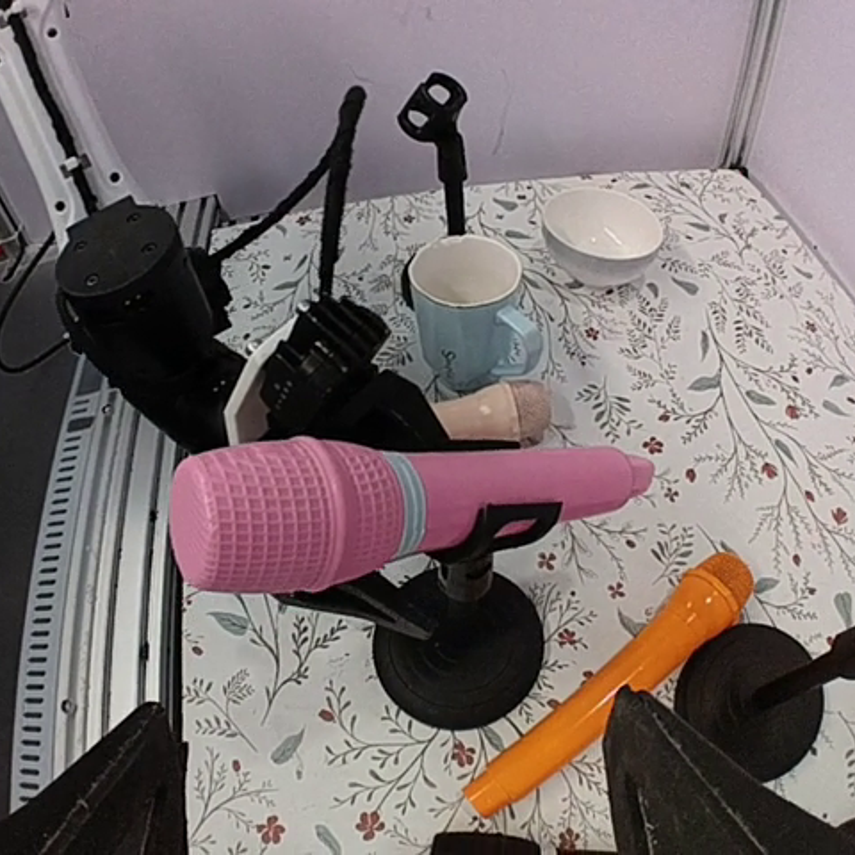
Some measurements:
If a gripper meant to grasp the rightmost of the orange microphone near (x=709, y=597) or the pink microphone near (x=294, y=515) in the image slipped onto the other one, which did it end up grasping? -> the pink microphone
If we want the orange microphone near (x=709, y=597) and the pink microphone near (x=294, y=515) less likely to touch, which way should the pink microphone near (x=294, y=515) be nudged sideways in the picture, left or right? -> left
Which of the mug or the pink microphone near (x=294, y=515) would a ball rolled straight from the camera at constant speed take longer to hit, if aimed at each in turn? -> the mug
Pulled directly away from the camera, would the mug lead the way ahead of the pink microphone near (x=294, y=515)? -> yes
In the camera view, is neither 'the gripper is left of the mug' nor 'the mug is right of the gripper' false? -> yes
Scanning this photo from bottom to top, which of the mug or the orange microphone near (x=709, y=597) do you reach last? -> the mug
